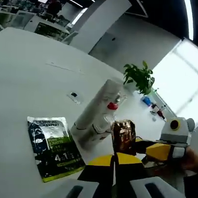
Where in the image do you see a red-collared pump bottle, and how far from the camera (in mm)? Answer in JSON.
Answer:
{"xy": [111, 106], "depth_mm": 259}

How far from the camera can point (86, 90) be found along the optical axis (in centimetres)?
51.7

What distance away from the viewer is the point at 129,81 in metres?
1.028

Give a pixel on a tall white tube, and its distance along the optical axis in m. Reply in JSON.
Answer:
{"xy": [96, 107], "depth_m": 0.226}

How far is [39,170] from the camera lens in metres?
0.147

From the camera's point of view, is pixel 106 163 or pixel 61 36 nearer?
pixel 106 163

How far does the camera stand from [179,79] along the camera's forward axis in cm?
187.8

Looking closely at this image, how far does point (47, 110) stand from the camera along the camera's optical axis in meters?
0.285

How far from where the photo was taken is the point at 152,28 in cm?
233.6

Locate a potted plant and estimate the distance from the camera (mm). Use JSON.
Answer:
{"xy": [140, 76], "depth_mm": 961}

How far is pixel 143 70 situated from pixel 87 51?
8.074ft

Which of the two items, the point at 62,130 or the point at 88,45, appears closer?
the point at 62,130

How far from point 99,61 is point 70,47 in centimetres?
46.7

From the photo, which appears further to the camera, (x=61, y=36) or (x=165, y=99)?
(x=61, y=36)

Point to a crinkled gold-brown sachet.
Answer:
[123,134]

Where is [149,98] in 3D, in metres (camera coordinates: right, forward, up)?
(0.642, 1.221, 0.017)

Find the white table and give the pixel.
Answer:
(5, 91)

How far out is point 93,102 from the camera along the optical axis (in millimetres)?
220

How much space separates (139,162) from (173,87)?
2564mm

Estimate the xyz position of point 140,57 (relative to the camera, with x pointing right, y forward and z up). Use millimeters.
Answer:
(1129, 2544, 1186)

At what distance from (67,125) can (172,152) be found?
26.7 cm

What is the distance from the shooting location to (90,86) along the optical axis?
0.575m
